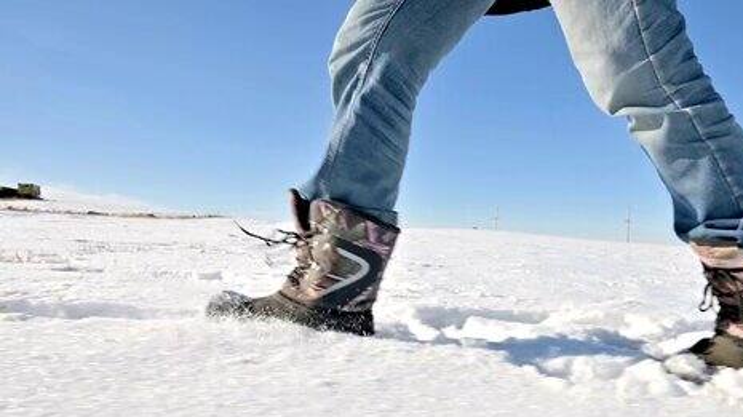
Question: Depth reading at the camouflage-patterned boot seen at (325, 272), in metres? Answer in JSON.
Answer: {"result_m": 1.94}

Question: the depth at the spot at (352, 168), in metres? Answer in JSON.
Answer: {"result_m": 1.93}

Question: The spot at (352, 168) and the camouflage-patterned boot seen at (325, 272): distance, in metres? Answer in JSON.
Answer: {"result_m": 0.18}

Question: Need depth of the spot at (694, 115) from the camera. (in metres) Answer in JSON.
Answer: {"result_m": 1.76}

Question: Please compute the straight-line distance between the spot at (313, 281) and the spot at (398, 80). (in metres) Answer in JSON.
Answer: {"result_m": 0.38}

